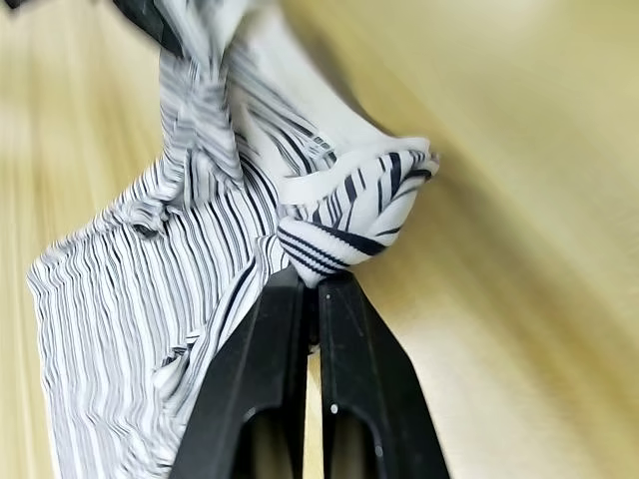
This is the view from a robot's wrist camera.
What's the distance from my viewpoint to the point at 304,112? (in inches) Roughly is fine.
7 inches or so.
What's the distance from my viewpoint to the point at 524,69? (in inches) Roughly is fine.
6 inches or so.
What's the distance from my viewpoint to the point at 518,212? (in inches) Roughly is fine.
6 inches or so.
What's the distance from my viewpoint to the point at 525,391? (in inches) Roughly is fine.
5 inches or so.
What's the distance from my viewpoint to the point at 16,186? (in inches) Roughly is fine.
18 inches or so.
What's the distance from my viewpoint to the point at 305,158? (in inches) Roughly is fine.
7 inches or so.
